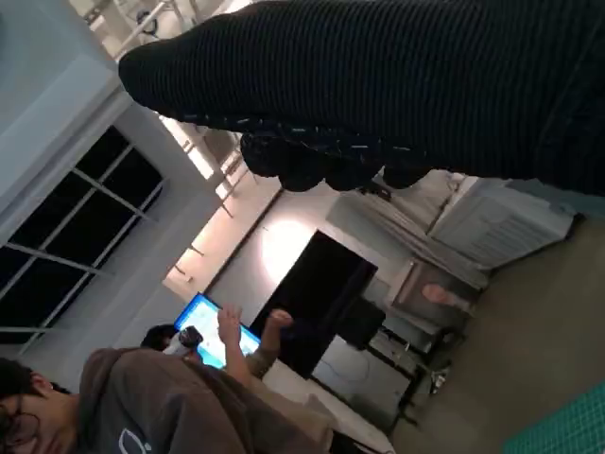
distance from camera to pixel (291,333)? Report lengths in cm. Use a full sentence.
Pixel (291,333) sits 382.8 cm from the camera.
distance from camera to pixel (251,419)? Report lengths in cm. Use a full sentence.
Pixel (251,419) sits 65.6 cm from the camera.
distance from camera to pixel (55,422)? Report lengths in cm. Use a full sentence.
Pixel (55,422) sits 64.7 cm from the camera.
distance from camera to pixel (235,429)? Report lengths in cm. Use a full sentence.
Pixel (235,429) sits 62.3 cm from the camera.
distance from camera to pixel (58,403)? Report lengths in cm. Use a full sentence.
Pixel (58,403) sits 67.3 cm from the camera.
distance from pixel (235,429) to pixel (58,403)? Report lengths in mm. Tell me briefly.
Straight-line distance, pixel (235,429) to pixel (58,403): 329 mm.
